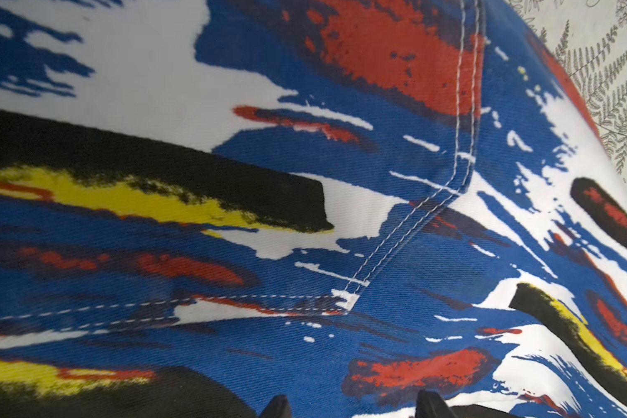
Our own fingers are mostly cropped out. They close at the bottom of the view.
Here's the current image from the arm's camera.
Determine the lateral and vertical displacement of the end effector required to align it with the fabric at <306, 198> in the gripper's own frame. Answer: Go 0.7 inches to the left and 2.1 inches up.
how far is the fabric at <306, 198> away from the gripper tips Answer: My estimate: 2.8 inches.
